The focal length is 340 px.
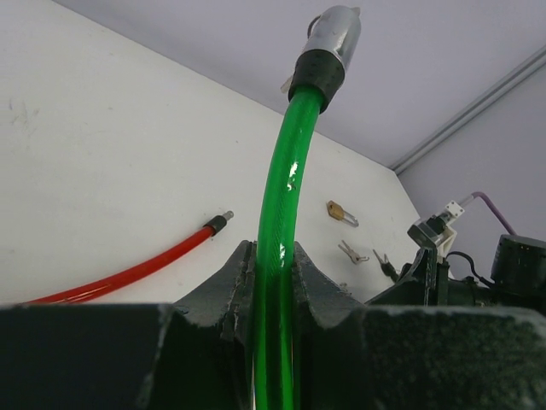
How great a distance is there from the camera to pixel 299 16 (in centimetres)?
56.5

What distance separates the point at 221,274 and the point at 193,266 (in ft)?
0.812

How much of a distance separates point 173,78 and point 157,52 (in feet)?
0.241

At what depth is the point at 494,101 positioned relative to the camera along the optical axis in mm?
813

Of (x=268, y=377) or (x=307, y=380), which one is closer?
(x=307, y=380)

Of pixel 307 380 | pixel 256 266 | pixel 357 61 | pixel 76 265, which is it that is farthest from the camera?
pixel 357 61

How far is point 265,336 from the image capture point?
0.103 metres

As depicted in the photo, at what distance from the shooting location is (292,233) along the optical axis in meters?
0.114

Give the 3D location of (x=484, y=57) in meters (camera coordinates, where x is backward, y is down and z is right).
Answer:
(-0.729, -0.332, 0.465)

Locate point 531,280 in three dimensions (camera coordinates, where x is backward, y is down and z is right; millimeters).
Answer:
(-355, 77, 277)

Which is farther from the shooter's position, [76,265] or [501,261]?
[501,261]

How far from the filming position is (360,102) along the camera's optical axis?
74.9 cm

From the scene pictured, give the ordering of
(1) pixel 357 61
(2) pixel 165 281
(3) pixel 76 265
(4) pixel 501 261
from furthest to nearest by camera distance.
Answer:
(1) pixel 357 61 → (4) pixel 501 261 → (2) pixel 165 281 → (3) pixel 76 265

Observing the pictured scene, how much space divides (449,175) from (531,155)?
176 millimetres

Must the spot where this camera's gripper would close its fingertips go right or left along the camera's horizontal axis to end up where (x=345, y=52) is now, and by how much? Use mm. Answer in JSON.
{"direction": "right", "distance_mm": 30}

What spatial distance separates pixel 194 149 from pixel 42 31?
22.3cm

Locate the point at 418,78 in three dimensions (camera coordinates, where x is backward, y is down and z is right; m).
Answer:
(-0.733, -0.287, 0.320)

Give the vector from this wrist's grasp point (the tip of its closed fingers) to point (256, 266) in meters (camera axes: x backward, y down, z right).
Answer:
(0.038, 0.001, -0.006)

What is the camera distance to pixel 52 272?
0.253m

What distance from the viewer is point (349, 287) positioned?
484mm

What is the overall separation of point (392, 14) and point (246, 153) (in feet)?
1.247

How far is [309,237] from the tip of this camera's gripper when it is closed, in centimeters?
35.0

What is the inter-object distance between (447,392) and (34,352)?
38 mm

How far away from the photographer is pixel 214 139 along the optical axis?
48.7 cm

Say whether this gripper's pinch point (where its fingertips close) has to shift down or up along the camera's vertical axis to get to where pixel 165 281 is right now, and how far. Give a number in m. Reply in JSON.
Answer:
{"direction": "down", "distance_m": 0.049}

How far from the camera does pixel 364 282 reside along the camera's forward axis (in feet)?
1.696
